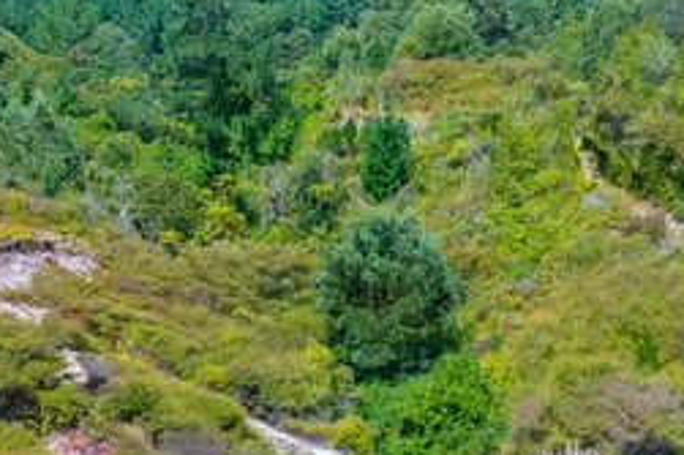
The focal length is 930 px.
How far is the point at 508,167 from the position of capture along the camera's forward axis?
31942mm

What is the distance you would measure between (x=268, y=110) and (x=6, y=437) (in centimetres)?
3373

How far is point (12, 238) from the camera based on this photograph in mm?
26048

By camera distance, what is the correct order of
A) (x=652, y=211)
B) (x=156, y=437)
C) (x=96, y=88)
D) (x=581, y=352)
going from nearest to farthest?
1. (x=156, y=437)
2. (x=581, y=352)
3. (x=652, y=211)
4. (x=96, y=88)

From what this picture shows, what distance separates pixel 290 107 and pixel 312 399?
91.8 ft

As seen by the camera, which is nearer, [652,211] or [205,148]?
[652,211]

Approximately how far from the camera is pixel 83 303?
23.2 m

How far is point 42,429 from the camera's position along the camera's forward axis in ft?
54.7

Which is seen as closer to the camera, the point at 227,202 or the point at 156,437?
the point at 156,437

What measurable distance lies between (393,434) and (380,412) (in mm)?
871

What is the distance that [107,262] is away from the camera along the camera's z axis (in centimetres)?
2797

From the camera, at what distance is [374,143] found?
122 feet

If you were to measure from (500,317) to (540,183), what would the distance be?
6516 mm

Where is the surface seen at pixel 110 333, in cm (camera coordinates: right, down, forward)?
(-528, 252, 2283)

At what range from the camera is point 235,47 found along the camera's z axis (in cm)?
4754

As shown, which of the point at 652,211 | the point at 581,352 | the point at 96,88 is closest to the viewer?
the point at 581,352

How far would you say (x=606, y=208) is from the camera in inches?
1077

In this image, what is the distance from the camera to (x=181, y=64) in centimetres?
4726

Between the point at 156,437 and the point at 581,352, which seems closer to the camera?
the point at 156,437

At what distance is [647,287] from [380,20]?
45916mm

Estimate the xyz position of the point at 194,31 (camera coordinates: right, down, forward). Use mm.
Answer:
(-7130, -9799, 49238)

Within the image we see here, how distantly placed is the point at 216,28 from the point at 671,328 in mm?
34477

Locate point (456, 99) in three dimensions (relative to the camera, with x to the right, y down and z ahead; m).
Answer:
(5.27, -5.83, 42.39)
